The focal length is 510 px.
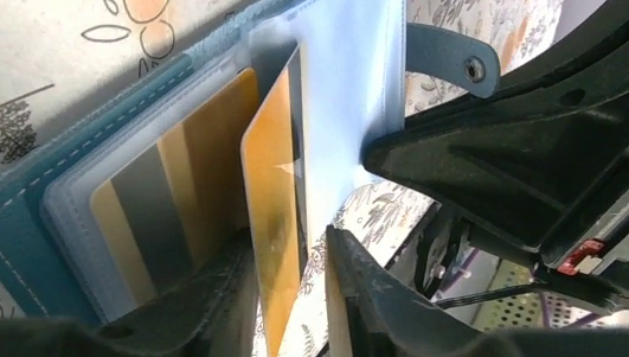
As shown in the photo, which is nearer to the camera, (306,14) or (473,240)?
(306,14)

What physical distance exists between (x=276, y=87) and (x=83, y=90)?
46 mm

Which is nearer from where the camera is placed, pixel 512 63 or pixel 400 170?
pixel 400 170

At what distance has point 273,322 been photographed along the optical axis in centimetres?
15.1

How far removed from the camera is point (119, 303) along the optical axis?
0.361 feet

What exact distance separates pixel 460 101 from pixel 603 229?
70mm

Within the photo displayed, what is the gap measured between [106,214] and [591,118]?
15.9cm

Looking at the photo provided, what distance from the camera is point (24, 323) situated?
33mm

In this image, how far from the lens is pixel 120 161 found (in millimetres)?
99

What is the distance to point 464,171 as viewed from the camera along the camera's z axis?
0.204m

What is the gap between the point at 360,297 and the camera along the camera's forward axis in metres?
0.091

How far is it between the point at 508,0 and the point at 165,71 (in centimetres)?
32.9

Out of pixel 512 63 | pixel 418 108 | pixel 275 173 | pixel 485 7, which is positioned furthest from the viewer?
pixel 512 63

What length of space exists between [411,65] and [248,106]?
10.2cm

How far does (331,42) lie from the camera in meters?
0.155

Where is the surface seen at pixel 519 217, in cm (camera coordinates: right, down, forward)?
(8.3, 1.6, 20.8)

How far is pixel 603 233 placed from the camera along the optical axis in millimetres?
190

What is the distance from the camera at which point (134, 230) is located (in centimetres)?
10.7

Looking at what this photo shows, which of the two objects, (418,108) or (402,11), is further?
(418,108)

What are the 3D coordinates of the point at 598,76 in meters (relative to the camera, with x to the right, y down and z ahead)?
(0.095, -0.034, 0.172)

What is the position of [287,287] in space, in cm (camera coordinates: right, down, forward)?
(-0.9, 3.4, 16.0)

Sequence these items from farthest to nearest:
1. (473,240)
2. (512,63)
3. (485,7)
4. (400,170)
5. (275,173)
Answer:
1. (512,63)
2. (473,240)
3. (485,7)
4. (400,170)
5. (275,173)

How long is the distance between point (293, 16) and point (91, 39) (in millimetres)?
56
